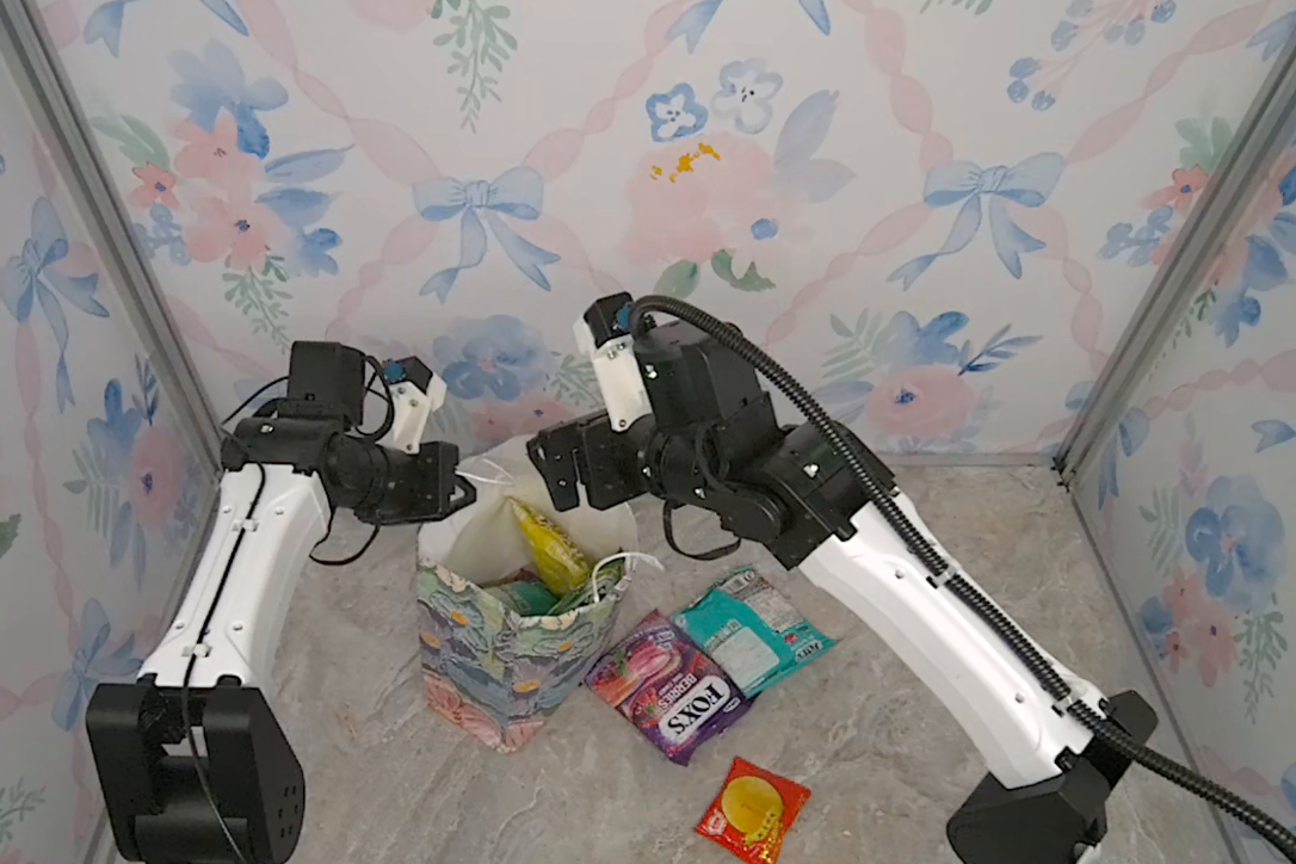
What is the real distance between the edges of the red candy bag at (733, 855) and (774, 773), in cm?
9.4
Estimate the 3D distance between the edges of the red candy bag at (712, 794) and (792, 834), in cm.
8.7
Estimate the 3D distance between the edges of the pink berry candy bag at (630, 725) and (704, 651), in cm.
12.3
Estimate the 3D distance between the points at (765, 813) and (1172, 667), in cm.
55.9
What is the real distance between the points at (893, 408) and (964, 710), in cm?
77.5
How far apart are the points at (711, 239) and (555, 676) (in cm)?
53.7
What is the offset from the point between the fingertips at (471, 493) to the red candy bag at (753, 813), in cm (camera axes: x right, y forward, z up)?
28.1, 2.3, -32.2
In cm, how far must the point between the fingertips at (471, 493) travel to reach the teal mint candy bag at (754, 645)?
36.9
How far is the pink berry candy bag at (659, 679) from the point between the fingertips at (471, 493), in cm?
29.6
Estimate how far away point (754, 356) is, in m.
0.506
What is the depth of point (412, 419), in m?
0.797
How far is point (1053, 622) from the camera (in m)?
1.069
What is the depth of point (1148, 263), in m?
1.035
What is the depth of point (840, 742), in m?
0.970
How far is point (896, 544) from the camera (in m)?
0.512
